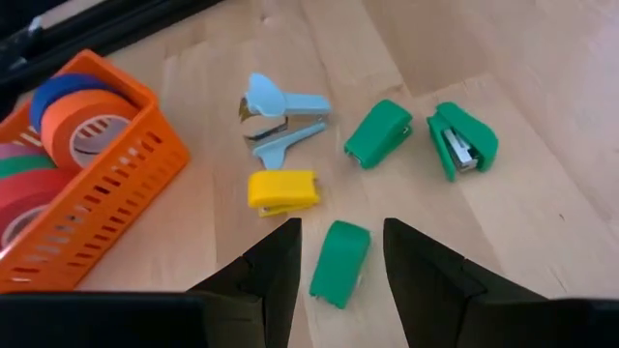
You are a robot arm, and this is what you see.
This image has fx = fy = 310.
1. Reading the picture like a line of English text, which of the small green tape roll near (15, 164) or the light blue staple remover near (302, 110) would you reach last?
the light blue staple remover
2. Moving the small green tape roll near (15, 164) the greatest distance sideways to touch a side border, which border, right or left, would it touch?
right
3. With image rows numbered from the top starting at zero, is the row number of the small green tape roll near (15, 164) larger than that of the light blue staple remover near (302, 110)?
yes
